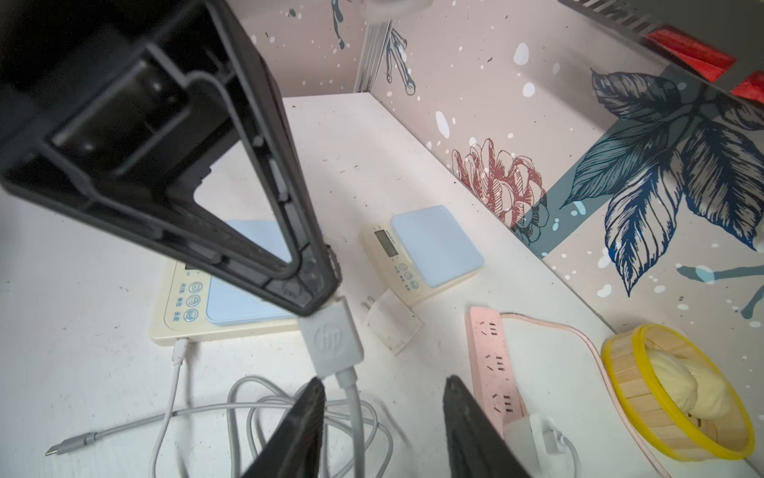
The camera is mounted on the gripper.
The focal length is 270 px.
Q1. State the position of the pink power strip relative to the fingertips of the gripper as x, y, z values in millimeters, with the camera axes being x right, y down, z forward.
A1. (136, 99, 240)

Q2. Along the camera's axes (x right, y down, z forward), how many millimeters is the loose white adapter from the gripper's fingertips in x, in y, and in z? Make each value positive if it lies on that axis's positive side of the fingertips.
A2. (10, 38, 207)

